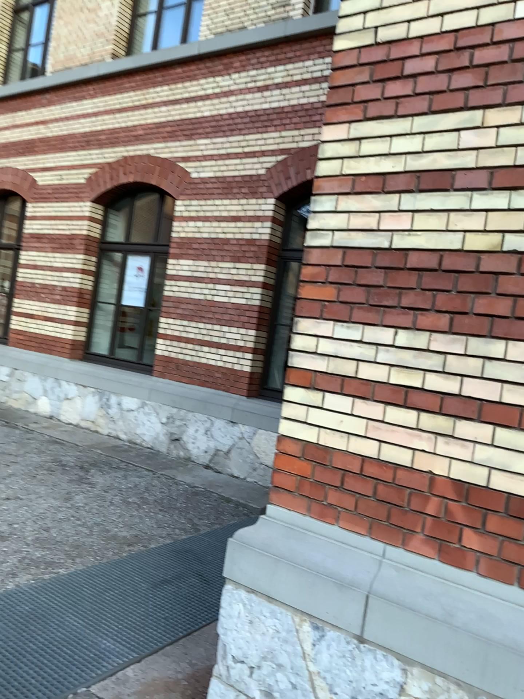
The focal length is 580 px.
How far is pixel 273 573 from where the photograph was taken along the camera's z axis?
219 cm

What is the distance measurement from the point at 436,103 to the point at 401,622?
179 cm

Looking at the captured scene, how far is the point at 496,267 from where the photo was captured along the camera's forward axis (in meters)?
1.94

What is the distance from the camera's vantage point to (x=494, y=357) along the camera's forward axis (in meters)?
1.92

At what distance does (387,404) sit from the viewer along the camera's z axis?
2098 millimetres

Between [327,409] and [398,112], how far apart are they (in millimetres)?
1147

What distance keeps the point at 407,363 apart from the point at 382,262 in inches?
15.2

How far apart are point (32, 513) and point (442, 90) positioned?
4161 millimetres

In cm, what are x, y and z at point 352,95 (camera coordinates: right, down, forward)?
(36, -97, 228)

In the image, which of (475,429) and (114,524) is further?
(114,524)

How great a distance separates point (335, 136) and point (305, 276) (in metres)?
0.56

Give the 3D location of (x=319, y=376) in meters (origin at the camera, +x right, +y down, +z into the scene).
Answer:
(0.23, 0.14, 2.26)

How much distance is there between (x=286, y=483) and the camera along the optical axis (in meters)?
2.32

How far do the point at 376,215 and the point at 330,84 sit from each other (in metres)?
0.60

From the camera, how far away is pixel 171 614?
11.1 ft

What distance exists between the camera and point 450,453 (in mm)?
1963

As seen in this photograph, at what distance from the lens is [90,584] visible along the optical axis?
12.0ft

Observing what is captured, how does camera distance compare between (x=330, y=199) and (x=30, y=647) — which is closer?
(x=330, y=199)

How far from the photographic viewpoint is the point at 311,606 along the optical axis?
6.80 ft

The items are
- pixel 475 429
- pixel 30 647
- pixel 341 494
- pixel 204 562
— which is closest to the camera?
pixel 475 429

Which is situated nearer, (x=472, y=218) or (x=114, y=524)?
(x=472, y=218)

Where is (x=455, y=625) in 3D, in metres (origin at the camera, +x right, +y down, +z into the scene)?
(0.61, 0.89, 1.82)

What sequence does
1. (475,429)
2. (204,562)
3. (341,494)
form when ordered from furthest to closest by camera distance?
1. (204,562)
2. (341,494)
3. (475,429)
